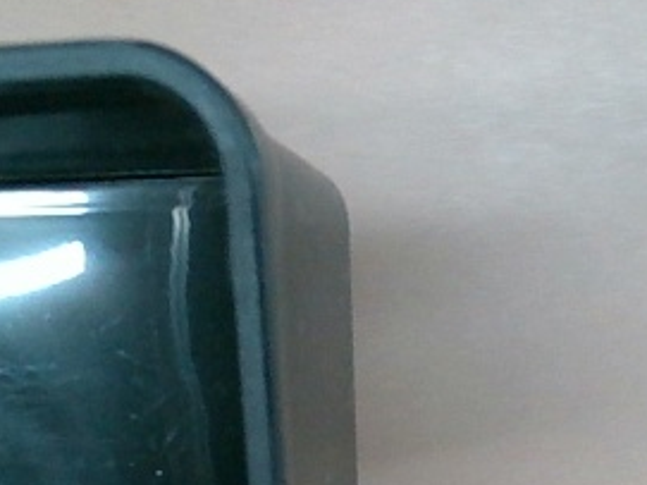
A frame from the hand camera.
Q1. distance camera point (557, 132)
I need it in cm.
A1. 28

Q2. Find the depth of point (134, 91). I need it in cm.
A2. 11

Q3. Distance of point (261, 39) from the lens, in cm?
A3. 28

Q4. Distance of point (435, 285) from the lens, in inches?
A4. 11

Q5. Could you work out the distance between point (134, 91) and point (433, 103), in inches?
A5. 7

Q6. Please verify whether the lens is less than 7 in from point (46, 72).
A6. Yes

